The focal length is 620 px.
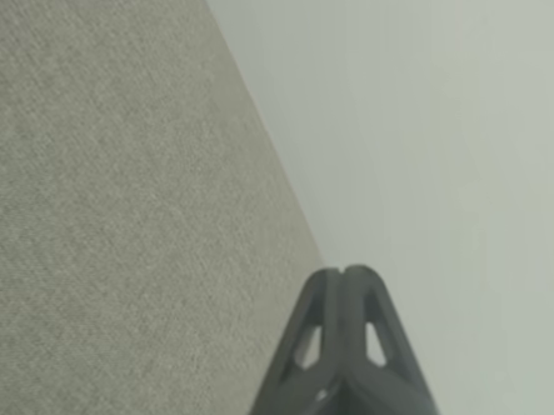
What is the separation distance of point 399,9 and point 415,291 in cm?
33.8

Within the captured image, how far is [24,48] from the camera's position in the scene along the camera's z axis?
22.7 cm

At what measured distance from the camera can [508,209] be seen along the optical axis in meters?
0.64

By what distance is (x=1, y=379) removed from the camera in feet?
0.61

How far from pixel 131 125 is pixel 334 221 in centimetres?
44.4

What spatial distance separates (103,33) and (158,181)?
0.214 ft

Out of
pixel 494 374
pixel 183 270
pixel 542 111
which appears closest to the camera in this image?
pixel 183 270

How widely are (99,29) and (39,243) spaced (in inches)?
4.10

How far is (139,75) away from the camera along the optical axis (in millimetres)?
291

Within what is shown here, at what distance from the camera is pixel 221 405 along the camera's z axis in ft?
0.93

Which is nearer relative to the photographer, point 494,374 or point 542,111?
point 542,111

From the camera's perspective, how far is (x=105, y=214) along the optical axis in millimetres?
243

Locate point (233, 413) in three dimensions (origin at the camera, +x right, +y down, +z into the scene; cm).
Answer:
(-2.0, 9.6, 29.0)

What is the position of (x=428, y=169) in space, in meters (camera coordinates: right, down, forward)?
(0.159, -0.042, 0.637)

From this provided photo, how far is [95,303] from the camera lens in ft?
0.74

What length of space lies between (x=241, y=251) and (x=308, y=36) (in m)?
0.31

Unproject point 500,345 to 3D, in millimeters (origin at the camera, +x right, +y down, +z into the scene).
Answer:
(288, 178, 759)

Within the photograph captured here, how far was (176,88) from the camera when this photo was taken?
321mm

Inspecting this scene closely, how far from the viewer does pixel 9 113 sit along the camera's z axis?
21.3 centimetres

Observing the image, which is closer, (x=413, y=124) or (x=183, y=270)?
(x=183, y=270)

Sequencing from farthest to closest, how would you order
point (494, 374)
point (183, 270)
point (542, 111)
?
point (494, 374) → point (542, 111) → point (183, 270)

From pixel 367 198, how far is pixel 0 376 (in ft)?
1.70
